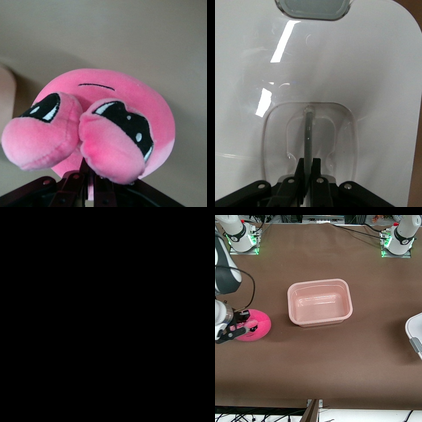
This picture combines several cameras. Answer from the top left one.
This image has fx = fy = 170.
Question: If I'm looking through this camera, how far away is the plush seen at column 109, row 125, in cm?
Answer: 10.8cm.

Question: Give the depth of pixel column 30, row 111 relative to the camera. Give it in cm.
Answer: 11.2cm.

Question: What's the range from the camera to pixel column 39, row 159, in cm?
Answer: 9.5cm.

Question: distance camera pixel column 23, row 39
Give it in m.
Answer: 0.352m.

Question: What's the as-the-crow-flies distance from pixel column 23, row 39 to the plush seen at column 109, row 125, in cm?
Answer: 33.4cm.

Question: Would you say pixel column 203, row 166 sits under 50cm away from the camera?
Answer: Yes.

